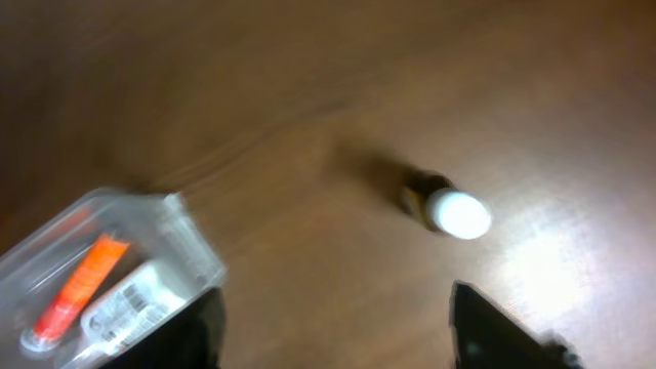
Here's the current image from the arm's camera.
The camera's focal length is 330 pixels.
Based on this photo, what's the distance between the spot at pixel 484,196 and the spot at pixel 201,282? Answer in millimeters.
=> around 277 millimeters
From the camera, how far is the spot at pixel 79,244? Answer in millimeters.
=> around 347 millimeters
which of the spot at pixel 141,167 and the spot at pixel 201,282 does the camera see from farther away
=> the spot at pixel 141,167
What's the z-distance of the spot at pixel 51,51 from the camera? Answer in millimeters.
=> around 334 millimeters
